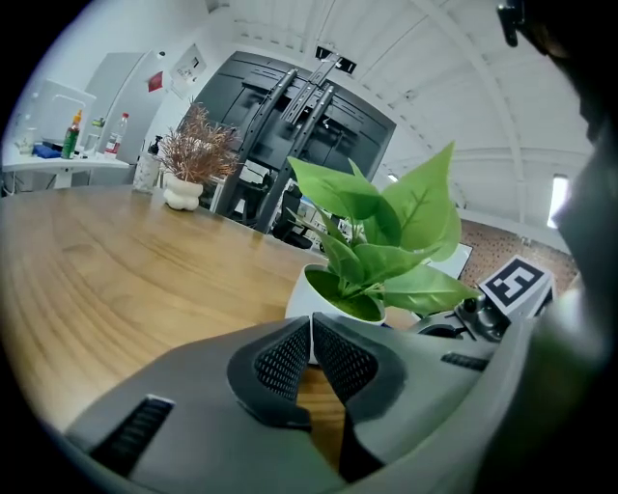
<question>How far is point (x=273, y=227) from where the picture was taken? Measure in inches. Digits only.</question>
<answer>81.8</answer>
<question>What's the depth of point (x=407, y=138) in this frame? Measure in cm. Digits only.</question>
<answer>207.7</answer>
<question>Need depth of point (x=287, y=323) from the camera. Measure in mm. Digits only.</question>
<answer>93</answer>
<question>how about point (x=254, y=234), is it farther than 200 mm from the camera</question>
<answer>yes</answer>
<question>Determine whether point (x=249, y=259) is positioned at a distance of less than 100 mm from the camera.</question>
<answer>no</answer>
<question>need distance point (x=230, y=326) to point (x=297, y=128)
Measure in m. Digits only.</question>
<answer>0.831</answer>
